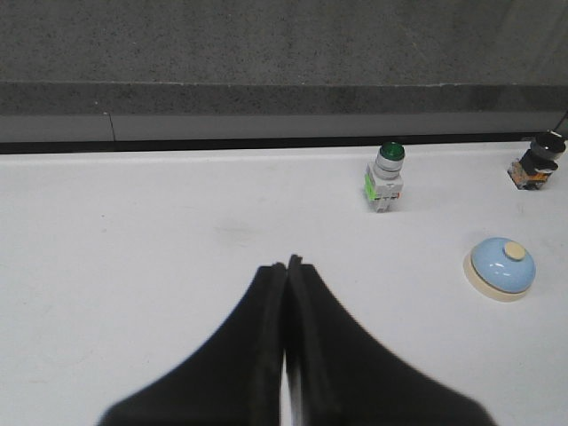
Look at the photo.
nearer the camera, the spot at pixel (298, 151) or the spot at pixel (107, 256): the spot at pixel (107, 256)
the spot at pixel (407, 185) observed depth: 0.523 metres
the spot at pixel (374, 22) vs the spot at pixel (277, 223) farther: the spot at pixel (374, 22)
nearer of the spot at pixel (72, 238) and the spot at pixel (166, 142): the spot at pixel (72, 238)
